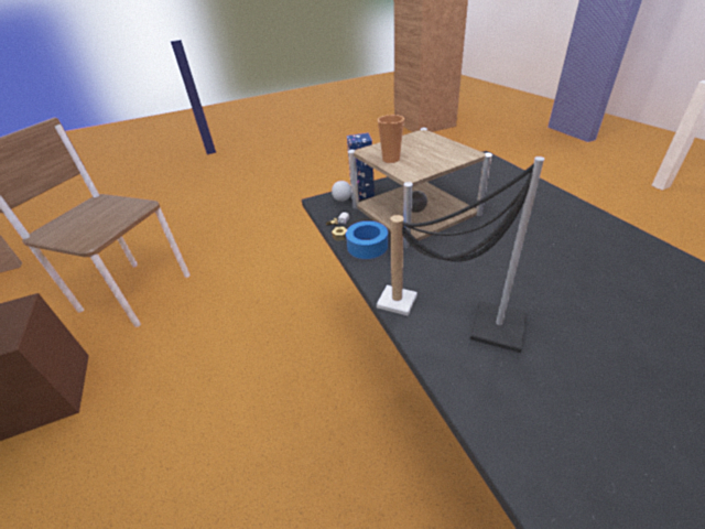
* **range to the cup at x=390, y=137:** 985 mm.
* **point x=198, y=230 depth beyond point x=371, y=226:** 1421 mm.
* **point x=456, y=509 camera distance:** 1134 mm.
* **nearer to lens (point x=388, y=282 / point x=454, y=223):** Point x=388, y=282.
* **dist point x=590, y=240 to the cup at x=390, y=137:** 601 mm.
* **point x=590, y=240 depth from viewpoint:** 1010 mm.
